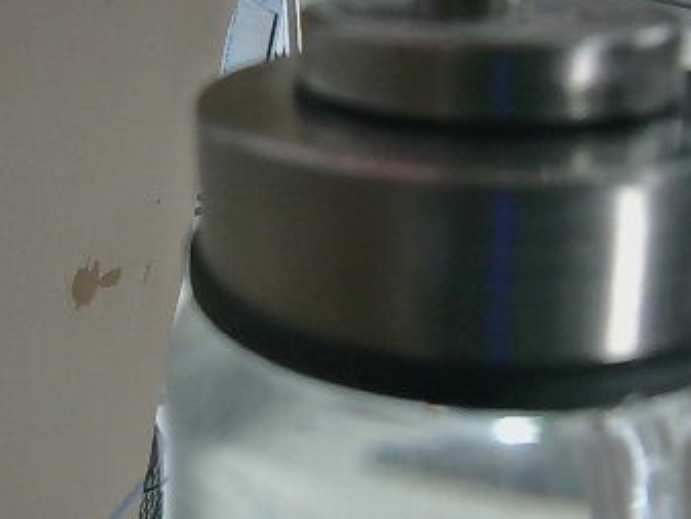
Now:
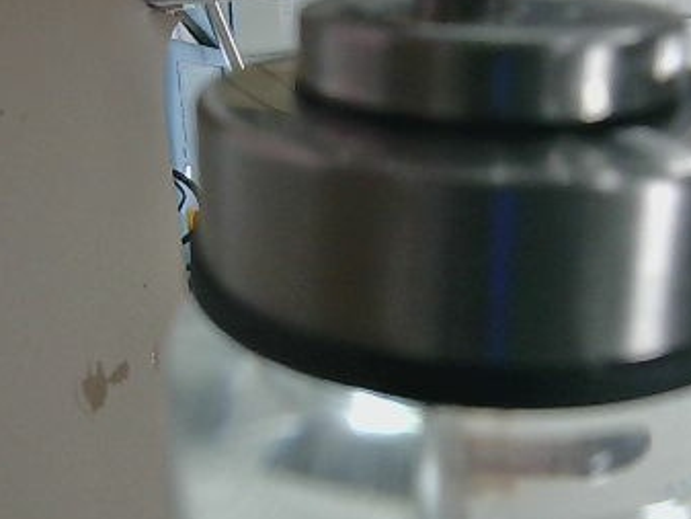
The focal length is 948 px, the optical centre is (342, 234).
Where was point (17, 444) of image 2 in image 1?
[5, 315]
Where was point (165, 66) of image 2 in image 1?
out of view
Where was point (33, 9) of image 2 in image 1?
out of view
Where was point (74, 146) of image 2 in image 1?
[140, 45]
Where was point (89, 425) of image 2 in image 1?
[70, 319]
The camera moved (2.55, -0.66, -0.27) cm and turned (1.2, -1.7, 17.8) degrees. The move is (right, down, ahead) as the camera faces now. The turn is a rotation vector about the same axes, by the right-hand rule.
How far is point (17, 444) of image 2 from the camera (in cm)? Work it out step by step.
Match in image 1: (5, 315)
Lens distortion: small
Without the rotation = (5, 315) rotated by (-1.2, 1.7, -17.8) degrees = (78, 428)
Shift in x = 78 - 17 = 61 px
Pixels from centre = 78 - 342 = -264 px
Depth = (focal length × move right - pixels from centre × move ahead) / shift = (948 × 2.55 - (-264) × (-0.27)) / 61 = (2417.4 - 71.28) / 61 = 2346.12 / 61 = 38.5 cm
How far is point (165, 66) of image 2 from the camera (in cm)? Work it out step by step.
Match in image 1: out of view, so can't triangulate
Depth ≈ 60.2 cm
